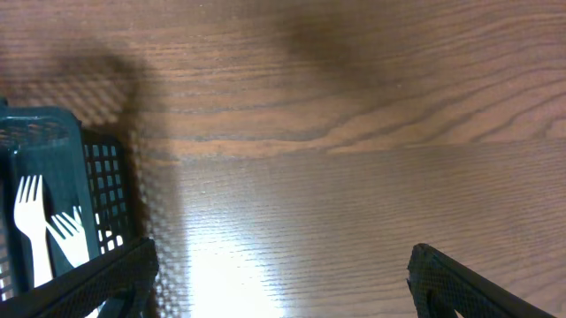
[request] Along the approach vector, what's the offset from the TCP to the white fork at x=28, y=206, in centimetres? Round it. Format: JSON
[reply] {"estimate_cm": 14}
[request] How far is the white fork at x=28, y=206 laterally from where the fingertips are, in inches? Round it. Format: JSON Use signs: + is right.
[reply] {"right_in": -9}
